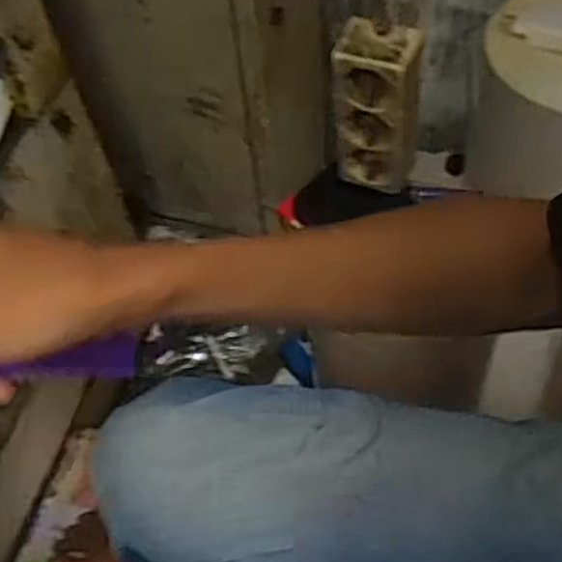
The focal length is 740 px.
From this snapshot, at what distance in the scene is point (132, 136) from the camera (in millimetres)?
1025

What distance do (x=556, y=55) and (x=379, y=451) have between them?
2.155ft

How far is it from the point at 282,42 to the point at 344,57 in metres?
0.508

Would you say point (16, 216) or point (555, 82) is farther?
point (555, 82)

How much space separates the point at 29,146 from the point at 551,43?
1.974ft

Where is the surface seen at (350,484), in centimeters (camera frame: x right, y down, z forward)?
(3.5, 10.4, 38.3)

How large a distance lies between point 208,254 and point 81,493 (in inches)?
26.21

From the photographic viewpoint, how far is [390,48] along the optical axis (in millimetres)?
523

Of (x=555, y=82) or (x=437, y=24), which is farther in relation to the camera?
(x=437, y=24)

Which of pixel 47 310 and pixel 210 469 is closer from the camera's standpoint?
pixel 47 310

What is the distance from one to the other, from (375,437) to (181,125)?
73.5cm

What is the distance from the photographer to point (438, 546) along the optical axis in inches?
15.00

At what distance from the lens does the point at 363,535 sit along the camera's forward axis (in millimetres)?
379

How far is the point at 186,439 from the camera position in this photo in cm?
38.2

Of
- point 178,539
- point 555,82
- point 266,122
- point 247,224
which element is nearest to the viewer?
point 178,539

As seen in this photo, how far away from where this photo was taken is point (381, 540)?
37.9 centimetres

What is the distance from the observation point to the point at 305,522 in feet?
1.236

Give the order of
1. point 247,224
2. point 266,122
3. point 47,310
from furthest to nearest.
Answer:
point 247,224 > point 266,122 > point 47,310

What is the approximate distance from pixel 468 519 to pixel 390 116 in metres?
0.299

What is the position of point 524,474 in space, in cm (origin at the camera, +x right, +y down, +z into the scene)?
(12.7, 10.1, 39.2)

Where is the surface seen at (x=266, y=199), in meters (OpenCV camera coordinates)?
(-0.022, -0.121, 1.099)

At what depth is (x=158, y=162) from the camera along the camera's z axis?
42.11 inches

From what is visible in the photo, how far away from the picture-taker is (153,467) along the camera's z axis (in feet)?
1.223
